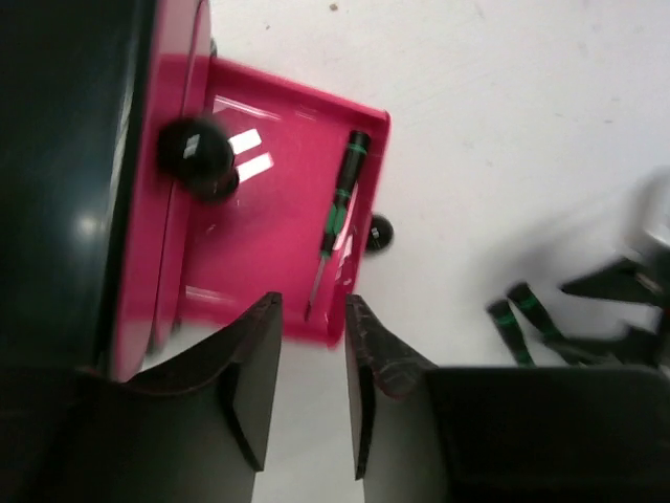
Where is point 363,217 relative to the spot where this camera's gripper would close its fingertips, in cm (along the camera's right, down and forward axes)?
(3.1, -4.4, 14.1)

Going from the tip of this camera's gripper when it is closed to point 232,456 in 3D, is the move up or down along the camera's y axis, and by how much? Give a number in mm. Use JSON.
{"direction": "down", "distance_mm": 21}

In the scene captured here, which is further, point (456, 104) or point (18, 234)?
point (456, 104)

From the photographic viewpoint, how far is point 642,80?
37.2 centimetres

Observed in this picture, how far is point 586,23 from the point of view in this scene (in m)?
0.360

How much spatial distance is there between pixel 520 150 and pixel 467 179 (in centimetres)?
5.7

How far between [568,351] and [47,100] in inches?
13.06

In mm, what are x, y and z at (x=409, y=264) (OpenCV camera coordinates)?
(67, 7, 335)

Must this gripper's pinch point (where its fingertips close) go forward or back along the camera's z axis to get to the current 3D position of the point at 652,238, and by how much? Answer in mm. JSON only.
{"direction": "forward", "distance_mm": 28}

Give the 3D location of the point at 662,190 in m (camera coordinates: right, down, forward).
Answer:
(0.155, -0.030, 0.188)

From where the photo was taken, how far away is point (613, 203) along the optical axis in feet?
1.212

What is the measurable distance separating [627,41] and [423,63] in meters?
0.200

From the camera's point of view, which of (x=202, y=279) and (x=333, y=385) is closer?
(x=202, y=279)

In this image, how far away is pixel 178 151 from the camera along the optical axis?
5.58 inches

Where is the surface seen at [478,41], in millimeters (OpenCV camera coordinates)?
(127, -179, 341)

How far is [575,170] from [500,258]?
0.349 ft

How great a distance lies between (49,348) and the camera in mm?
108

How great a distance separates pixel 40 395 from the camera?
0.108 feet

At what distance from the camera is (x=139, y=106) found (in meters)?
0.113

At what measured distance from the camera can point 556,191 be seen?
35.8 cm

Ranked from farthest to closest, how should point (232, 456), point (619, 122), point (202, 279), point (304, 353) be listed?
point (619, 122), point (304, 353), point (202, 279), point (232, 456)

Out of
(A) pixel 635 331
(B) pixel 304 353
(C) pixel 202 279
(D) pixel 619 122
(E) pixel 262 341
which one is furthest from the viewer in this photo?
(D) pixel 619 122

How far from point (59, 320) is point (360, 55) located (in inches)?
11.54

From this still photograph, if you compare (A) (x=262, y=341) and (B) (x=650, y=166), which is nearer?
(A) (x=262, y=341)

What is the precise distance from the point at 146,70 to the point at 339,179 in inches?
7.98

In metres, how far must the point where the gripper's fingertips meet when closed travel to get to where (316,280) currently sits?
0.165

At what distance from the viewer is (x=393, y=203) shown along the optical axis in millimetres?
331
